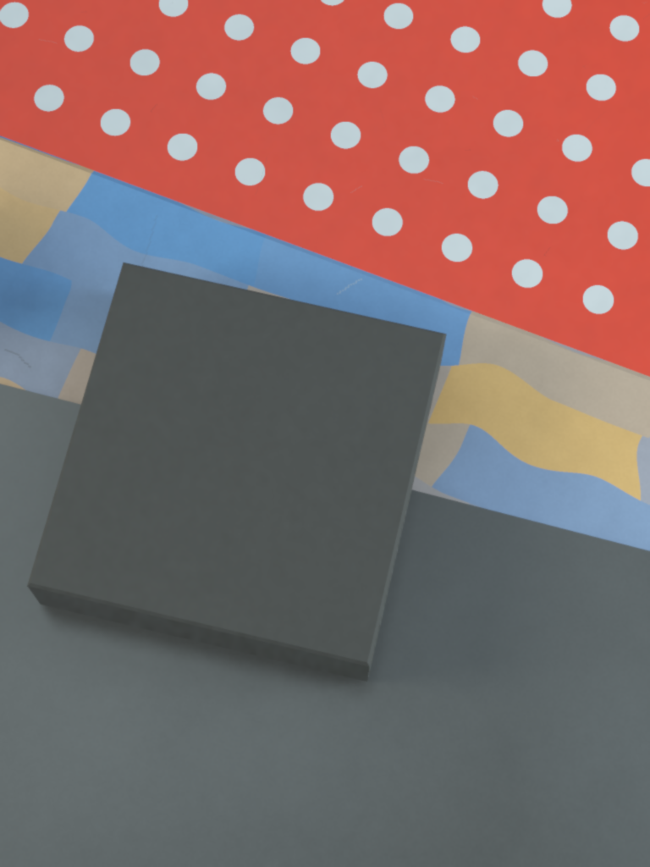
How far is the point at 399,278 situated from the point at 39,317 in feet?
2.796

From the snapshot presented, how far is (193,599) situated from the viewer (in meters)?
0.449

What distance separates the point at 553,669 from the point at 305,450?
89mm

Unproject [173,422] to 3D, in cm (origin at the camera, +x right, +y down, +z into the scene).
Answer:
(-4.1, -0.3, 46.4)

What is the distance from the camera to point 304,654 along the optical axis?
451 mm

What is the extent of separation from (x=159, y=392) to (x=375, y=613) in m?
0.083

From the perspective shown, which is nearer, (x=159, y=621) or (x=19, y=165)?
(x=159, y=621)

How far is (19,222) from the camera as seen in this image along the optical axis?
50.9 cm

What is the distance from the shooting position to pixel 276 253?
1.660 ft

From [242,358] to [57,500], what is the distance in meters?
0.062

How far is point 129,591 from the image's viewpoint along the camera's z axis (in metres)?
0.450

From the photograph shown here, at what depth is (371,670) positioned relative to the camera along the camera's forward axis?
0.468 metres

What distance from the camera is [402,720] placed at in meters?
0.464

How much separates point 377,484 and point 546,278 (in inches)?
35.47

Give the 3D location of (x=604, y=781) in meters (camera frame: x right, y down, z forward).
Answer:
(0.074, 0.092, 0.459)

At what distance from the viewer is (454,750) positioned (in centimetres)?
46.1

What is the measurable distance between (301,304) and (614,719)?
0.140 metres

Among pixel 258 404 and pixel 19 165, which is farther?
pixel 19 165

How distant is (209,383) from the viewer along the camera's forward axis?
0.468 meters

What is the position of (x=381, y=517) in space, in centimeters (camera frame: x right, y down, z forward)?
(1.5, 2.2, 45.6)
